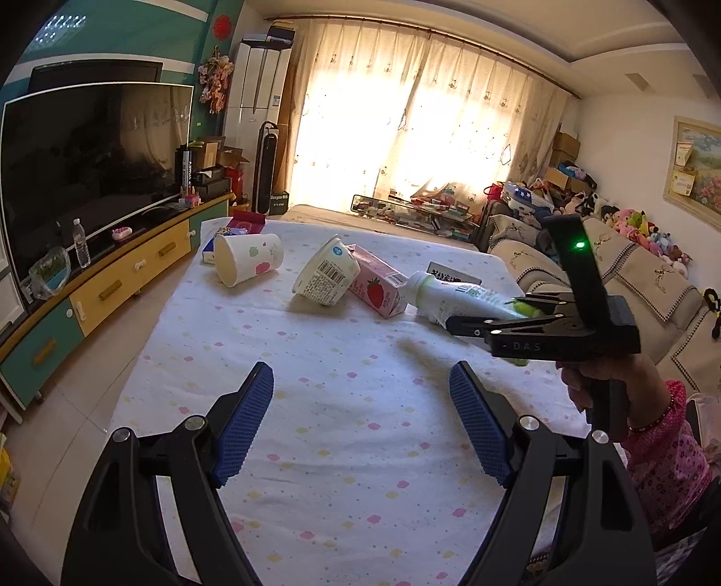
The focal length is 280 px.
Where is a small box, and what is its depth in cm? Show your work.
Pixel: (376, 286)
Edge pixels: (363, 299), (386, 263)
Size in the image = sqrt((386 - 363)^2 + (299 - 263)^2) = 43 px
Physical size: about 5.7 cm
Distance = focal length * physical size / size in the image = 280 * 5.7 / 43 = 37.1 cm
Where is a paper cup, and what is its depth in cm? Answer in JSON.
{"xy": [244, 257], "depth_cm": 32.4}
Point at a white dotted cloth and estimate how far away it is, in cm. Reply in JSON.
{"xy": [361, 481], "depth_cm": 17.6}
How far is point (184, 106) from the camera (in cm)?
129.5
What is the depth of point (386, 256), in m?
0.50
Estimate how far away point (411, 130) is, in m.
2.39
